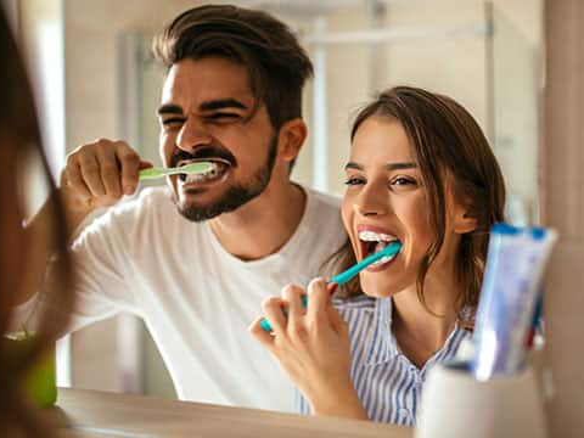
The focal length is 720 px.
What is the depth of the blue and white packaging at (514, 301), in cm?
51.9
